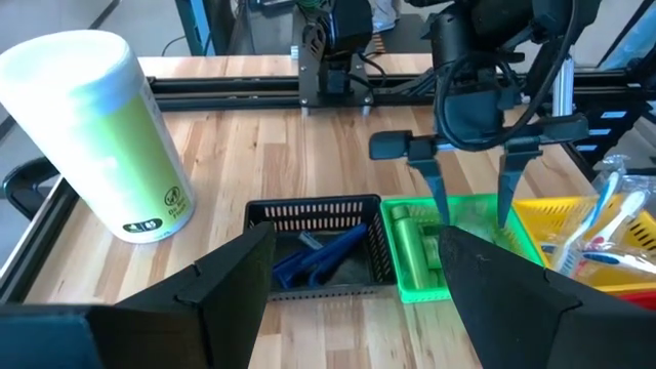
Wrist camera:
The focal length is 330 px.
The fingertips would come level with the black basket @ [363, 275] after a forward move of 9.1 inches.
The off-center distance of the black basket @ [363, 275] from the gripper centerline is 1.1 inches right.
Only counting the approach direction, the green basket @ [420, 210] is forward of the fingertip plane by 10.4 inches.
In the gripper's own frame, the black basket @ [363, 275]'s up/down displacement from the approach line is 6.8 inches down.
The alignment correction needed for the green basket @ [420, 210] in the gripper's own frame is 3.8 inches right and 4.1 inches down.
